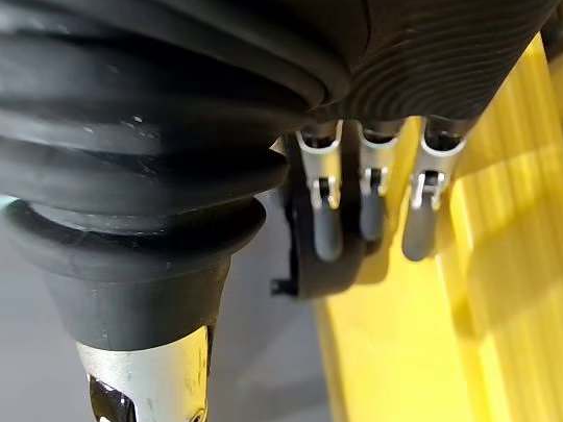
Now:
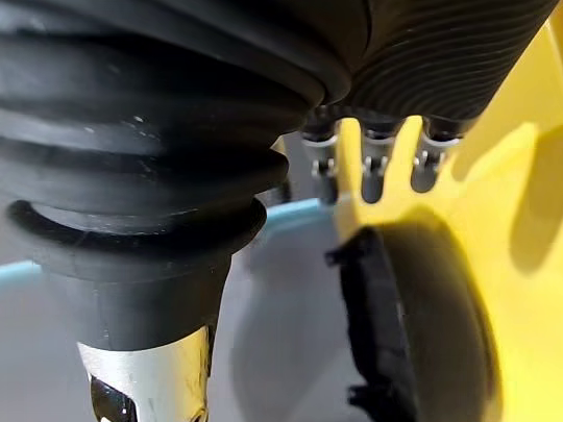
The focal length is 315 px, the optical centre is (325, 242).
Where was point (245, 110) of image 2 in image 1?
on the gripper
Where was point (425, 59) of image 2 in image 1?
on the gripper
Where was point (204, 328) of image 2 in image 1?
on the gripper
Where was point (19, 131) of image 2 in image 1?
on the gripper
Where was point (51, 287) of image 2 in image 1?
on the gripper
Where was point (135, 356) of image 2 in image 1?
on the gripper
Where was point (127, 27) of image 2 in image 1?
on the gripper
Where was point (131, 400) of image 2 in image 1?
on the gripper
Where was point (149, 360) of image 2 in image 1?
on the gripper
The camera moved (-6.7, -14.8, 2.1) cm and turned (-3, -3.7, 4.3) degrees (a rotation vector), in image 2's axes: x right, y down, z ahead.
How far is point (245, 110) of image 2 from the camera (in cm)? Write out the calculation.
Same point in image 1: it moves with the camera, so can't triangulate
Depth by eye ≈ 5.3 cm
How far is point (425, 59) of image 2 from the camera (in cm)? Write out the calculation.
Same point in image 1: it moves with the camera, so can't triangulate
Depth by eye ≈ 7.8 cm
